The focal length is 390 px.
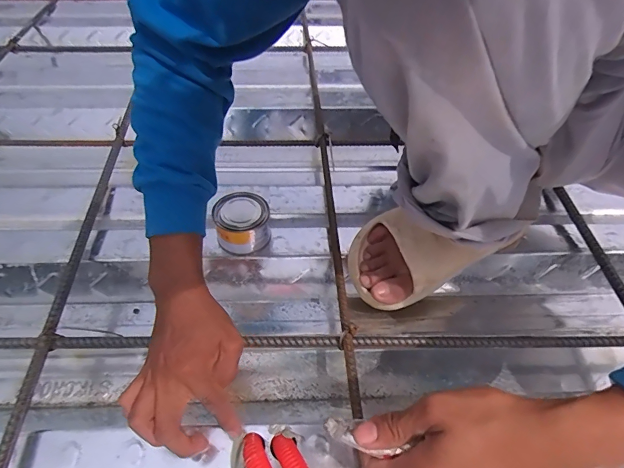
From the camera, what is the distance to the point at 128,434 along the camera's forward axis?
350 millimetres

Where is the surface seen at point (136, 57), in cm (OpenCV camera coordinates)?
(-15.3, -15.2, 34.9)

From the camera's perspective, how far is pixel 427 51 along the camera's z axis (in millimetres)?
169

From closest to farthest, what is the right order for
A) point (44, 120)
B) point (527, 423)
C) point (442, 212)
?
point (527, 423) < point (442, 212) < point (44, 120)

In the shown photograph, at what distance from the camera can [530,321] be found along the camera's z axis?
51.0 centimetres

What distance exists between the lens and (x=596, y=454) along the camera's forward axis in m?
0.20

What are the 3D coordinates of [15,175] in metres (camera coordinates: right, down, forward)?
(-0.509, -0.099, 0.667)

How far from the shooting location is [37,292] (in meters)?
0.49

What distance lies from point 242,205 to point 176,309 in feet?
0.62

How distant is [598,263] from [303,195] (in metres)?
0.40

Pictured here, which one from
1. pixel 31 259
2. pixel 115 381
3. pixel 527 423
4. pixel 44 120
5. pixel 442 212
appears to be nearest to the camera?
pixel 527 423

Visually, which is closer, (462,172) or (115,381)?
(462,172)

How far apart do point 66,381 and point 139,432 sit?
18.5 centimetres

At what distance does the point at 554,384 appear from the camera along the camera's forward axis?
1.464ft

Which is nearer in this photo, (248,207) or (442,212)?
(442,212)

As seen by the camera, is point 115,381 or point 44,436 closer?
point 44,436

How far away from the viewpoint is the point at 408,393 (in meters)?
0.43

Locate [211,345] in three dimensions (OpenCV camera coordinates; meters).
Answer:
(-0.088, 0.098, 0.329)

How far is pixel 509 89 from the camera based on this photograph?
0.640 feet

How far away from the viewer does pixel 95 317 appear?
48.9 centimetres

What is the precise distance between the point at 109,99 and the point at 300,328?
560 mm

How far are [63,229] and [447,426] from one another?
0.53 m

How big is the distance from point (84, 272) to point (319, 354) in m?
0.32
